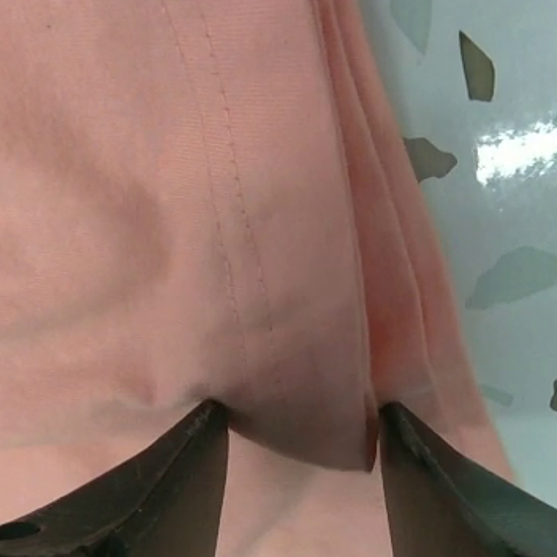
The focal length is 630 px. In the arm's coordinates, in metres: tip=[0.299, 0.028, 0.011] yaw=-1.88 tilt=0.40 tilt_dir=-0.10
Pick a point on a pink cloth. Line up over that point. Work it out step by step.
Pink cloth: pixel (102, 190)
Spot straight below the gripper: (301, 417)
Gap right in the picture ≈ -0.041 m
Gap up in the picture ≈ 0.054 m
Picture right, in the arm's axes = (cos(yaw), sin(yaw)) = (cos(-1.88), sin(-1.88)) = (-0.304, -0.953)
Picture up, in the arm's axes = (-sin(yaw), cos(yaw)) = (0.953, -0.304)
Move = gap right × picture right + gap up × picture up = -0.041 × (-0.304, -0.953) + 0.054 × (0.953, -0.304) = (0.064, 0.023) m
Target = tip + move = (0.299, 0.028) + (0.064, 0.023) = (0.363, 0.051) m
Distance to move = √(0.064² + 0.023²) = 0.068 m
Lined up before the move (within 0.02 m)? 0.068 ≥ 0.02, so no
